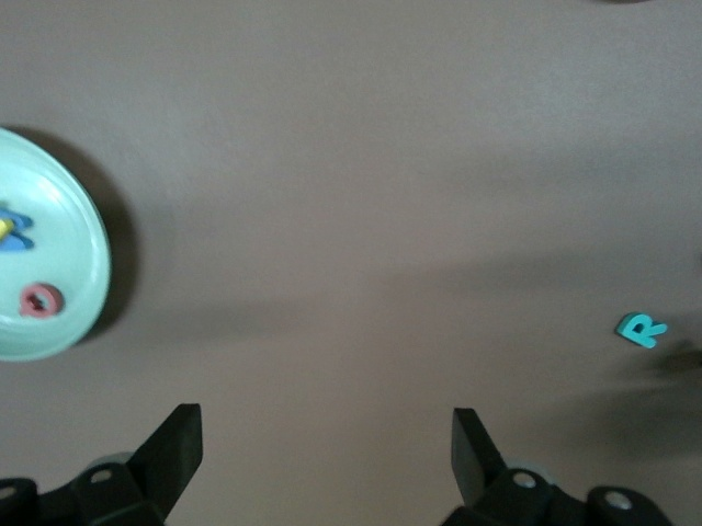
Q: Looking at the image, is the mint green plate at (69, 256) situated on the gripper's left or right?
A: left
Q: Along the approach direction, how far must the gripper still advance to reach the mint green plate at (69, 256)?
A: approx. 0.206m
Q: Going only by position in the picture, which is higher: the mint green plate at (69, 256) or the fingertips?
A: the mint green plate at (69, 256)
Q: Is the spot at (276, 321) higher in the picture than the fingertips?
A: yes
